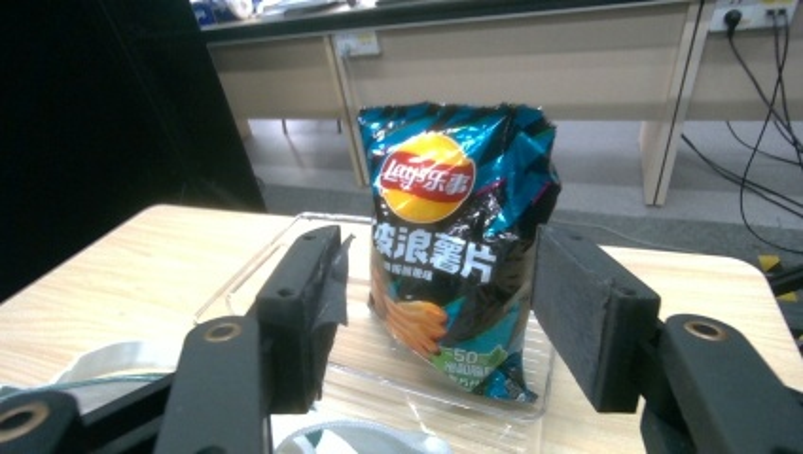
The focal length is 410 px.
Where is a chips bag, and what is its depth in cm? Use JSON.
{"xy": [464, 176], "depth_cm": 25.1}
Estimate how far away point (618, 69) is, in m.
1.29
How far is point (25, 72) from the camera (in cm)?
109.0
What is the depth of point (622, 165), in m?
1.77
